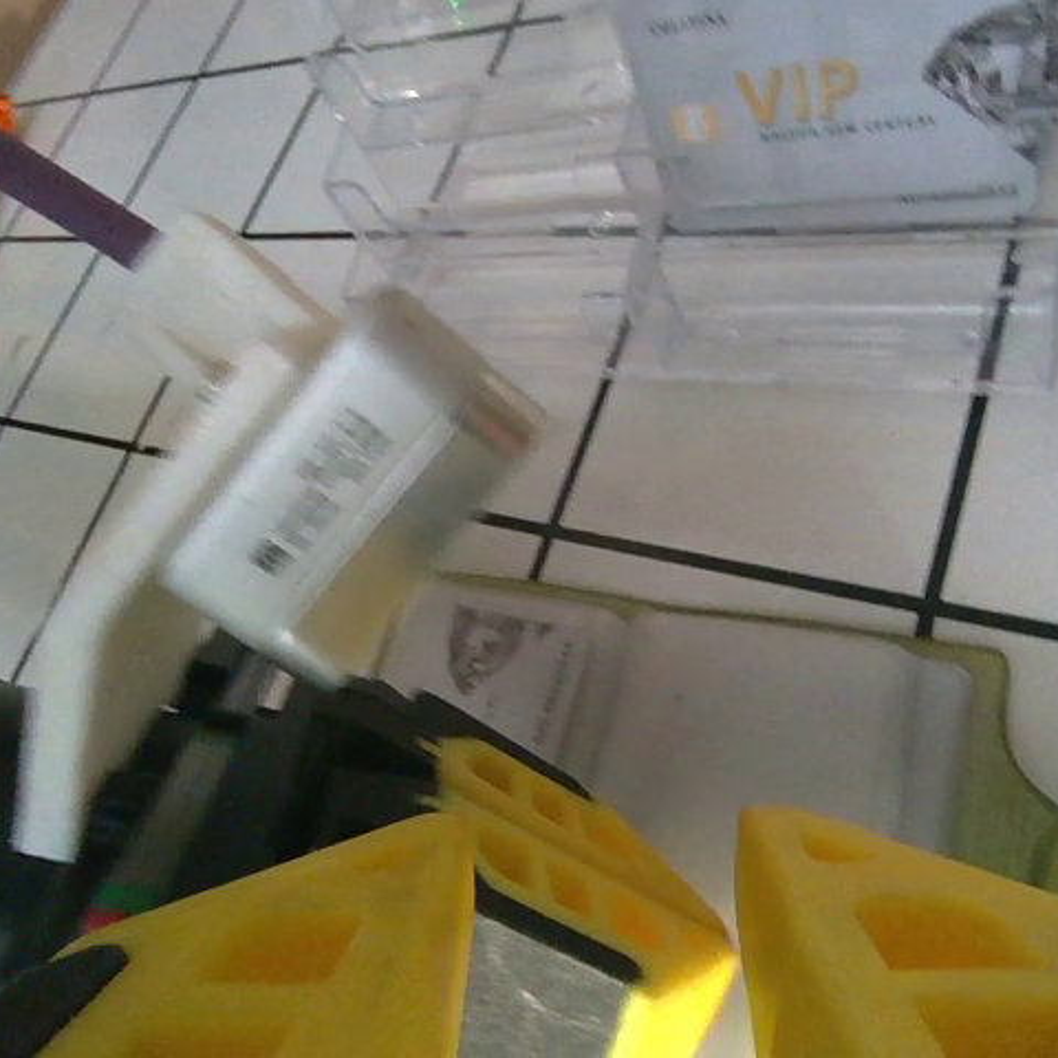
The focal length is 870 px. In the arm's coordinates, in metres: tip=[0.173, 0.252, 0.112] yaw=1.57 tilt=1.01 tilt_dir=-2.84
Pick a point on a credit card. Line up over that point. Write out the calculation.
Credit card: pixel (505, 660)
Where the gripper would land: (816, 915)
Offset right in the picture ≈ -0.068 m
Offset up in the picture ≈ 0.062 m
Picture right, in the arm's axes = (cos(yaw), sin(yaw)) = (cos(1.57), sin(1.57)) = (0.001, 1.000)
Picture up, in the arm's axes = (-sin(yaw), cos(yaw)) = (-1.000, 0.001)
Move = offset right × picture right + offset up × picture up = -0.068 × (0.001, 1.000) + 0.062 × (-1.000, 0.001) = (-0.062, -0.068) m
Target = tip + move = (0.173, 0.252) + (-0.062, -0.068) = (0.111, 0.184) m
Distance to move = √((-0.062)² + (-0.068)²) = 0.092 m
Lined up before the move (within 0.02 m)? 0.092 ≥ 0.02, so no
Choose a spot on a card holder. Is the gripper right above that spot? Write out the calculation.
Card holder: pixel (981, 774)
Where the gripper would land: (816, 915)
Offset right in the picture ≈ 0.037 m
Offset up in the picture ≈ 0.023 m
Picture right, in the arm's axes = (cos(yaw), sin(yaw)) = (cos(1.57), sin(1.57)) = (0.001, 1.000)
Picture up, in the arm's axes = (-sin(yaw), cos(yaw)) = (-1.000, 0.001)
Move = offset right × picture right + offset up × picture up = 0.037 × (0.001, 1.000) + 0.023 × (-1.000, 0.001) = (-0.023, 0.037) m
Target = tip + move = (0.173, 0.252) + (-0.023, 0.037) = (0.150, 0.289) m
Distance to move = √((-0.023)² + 0.037²) = 0.044 m
Lined up (within 0.02 m)? 0.044 ≥ 0.02, so no
